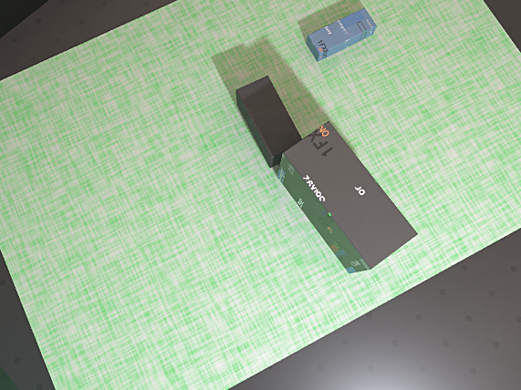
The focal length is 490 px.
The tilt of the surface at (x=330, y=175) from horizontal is 0 deg.
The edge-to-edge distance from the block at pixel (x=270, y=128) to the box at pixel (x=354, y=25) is 2.8 inches.
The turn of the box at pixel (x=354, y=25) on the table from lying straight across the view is 28 deg.
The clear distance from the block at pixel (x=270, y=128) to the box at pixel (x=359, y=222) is 0.3 inches.
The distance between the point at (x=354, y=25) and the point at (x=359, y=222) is 10.1 inches.
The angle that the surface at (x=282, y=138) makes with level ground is 0 deg.
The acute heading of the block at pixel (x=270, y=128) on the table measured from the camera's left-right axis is 64 deg.
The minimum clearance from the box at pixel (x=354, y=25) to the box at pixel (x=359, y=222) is 4.3 inches.
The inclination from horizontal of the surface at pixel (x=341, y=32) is 0 deg.
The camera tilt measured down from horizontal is 79 deg.
